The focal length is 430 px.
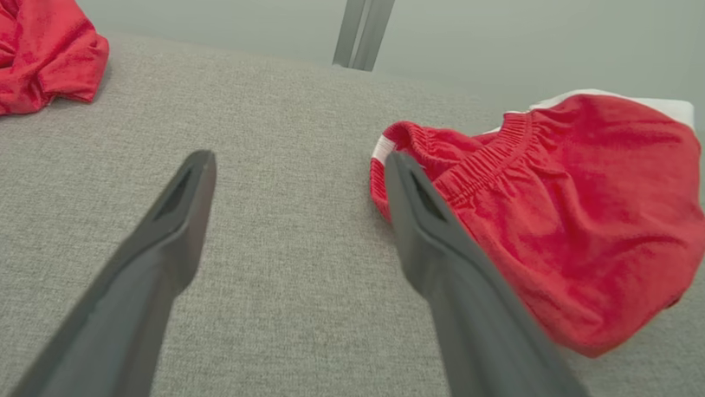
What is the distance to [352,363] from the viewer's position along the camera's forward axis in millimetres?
203

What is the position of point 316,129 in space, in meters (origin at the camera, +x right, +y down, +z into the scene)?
(-0.027, -0.055, 0.329)

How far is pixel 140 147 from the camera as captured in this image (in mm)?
259

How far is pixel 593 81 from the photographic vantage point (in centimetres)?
87.1

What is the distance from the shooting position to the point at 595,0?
0.761m

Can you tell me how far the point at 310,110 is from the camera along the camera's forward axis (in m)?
0.348

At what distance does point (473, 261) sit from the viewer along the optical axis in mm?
76

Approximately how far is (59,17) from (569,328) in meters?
0.378

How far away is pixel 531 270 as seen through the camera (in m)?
0.210

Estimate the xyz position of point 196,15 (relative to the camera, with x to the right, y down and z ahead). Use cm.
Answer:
(-26.9, -32.0, 67.4)

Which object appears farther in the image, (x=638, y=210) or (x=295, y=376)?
(x=638, y=210)

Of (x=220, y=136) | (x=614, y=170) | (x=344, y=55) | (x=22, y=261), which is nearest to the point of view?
(x=22, y=261)

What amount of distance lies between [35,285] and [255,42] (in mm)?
633

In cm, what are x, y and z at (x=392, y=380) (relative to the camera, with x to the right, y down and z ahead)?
(1.7, 8.0, 20.4)

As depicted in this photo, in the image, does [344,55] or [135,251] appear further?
[344,55]

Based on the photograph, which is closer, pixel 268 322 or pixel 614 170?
pixel 268 322

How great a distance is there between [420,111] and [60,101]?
12.02 inches

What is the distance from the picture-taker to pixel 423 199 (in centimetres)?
9.1

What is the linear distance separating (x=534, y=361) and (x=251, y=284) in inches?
6.71

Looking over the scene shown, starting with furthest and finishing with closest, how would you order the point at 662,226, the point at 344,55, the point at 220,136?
1. the point at 344,55
2. the point at 220,136
3. the point at 662,226

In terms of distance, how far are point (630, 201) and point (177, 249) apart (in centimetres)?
22.0

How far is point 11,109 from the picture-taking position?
245 mm
